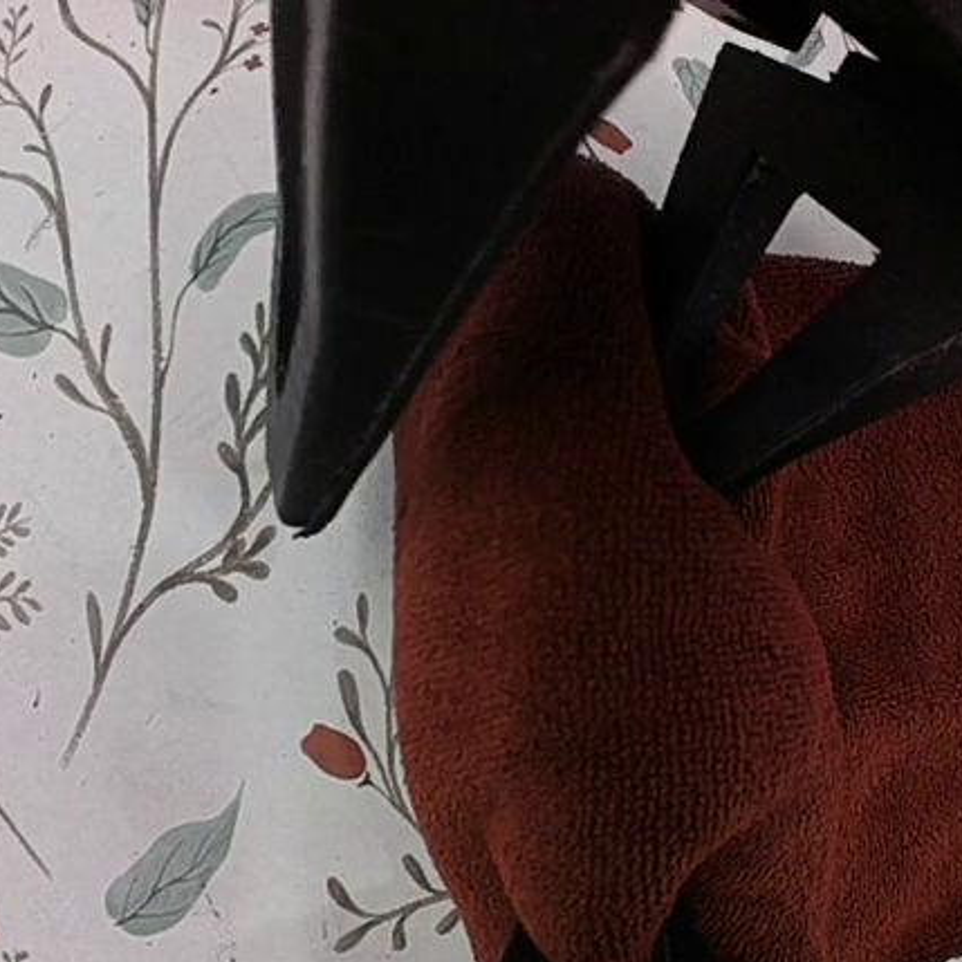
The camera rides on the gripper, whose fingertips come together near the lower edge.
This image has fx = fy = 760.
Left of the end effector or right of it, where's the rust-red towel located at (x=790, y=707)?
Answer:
right
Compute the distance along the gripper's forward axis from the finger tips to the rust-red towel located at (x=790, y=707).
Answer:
0.5 centimeters
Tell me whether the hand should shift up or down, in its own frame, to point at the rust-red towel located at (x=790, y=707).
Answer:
up
